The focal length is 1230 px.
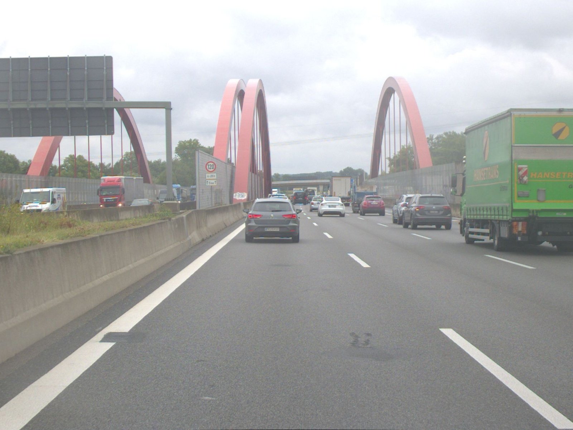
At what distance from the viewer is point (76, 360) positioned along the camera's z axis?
1119cm

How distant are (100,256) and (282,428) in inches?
360

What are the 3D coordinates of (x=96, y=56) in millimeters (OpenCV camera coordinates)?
(-11931, -9900, 77271)

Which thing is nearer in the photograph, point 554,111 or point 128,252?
point 128,252

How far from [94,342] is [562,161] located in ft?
65.7

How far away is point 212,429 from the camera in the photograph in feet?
26.5

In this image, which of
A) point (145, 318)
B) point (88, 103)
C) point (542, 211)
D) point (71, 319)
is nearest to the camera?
point (71, 319)

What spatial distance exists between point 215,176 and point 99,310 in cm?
6350

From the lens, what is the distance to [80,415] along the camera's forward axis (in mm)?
8455

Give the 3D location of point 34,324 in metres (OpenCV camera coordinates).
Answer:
(-2.48, 1.07, 12.09)

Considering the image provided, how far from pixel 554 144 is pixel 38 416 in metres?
23.8

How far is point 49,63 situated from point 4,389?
6965 centimetres

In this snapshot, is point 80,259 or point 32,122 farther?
point 32,122

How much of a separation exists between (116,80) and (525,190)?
49.9 metres

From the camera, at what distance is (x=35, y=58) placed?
7733 cm

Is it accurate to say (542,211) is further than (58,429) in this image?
Yes

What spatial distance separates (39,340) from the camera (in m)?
12.1

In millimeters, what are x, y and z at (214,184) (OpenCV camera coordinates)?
(-4637, -1981, 79269)

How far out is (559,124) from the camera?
3054 cm

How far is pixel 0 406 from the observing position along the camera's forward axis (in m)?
8.90

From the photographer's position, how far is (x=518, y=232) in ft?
106

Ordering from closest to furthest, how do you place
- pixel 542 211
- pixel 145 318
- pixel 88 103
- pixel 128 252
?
1. pixel 145 318
2. pixel 128 252
3. pixel 542 211
4. pixel 88 103

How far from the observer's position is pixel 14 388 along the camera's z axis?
9.77 m
